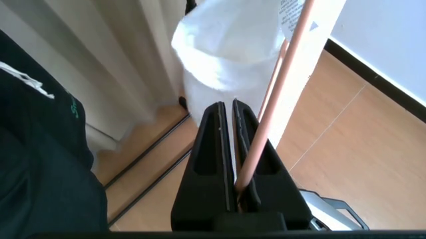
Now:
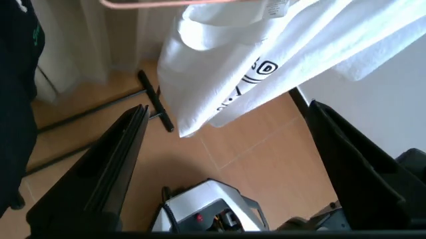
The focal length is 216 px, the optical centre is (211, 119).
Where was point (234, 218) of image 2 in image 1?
[321, 224]
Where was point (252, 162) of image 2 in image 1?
[324, 154]
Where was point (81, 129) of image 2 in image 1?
[146, 169]
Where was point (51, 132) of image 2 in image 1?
[123, 178]
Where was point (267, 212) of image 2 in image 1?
[361, 206]
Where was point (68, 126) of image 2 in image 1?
[135, 169]
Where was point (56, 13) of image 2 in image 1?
[90, 80]
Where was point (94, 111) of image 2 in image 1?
[152, 149]
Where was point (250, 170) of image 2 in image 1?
[325, 164]
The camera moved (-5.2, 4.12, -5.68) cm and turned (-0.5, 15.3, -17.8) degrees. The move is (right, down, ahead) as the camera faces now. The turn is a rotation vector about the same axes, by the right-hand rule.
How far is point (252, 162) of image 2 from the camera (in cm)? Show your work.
In image 1: (324, 154)
Lens distortion: small
Corrected for the turn = (324, 154) rotated by (0.5, -15.3, 17.8) degrees = (245, 171)
Shift in y = 171 - 162 = 9 px, too small to triangulate
Depth ≈ 138.3 cm
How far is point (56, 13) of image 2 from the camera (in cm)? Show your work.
In image 1: (90, 80)
Lens distortion: small
Corrected for the turn = (90, 80) rotated by (0.5, -15.3, 17.8) degrees = (23, 17)
Shift in x = 23 - 56 = -33 px
Pixels from centre = 23 - 211 = -188 px
Depth = (focal length * move right - pixels from centre * move ahead) / shift = (216 * (-5.2) - (-188) * (-5.68)) / (-33) = (-1123.2 - 1067.84) / (-33) = -2191.04 / (-33) = 66.4 cm
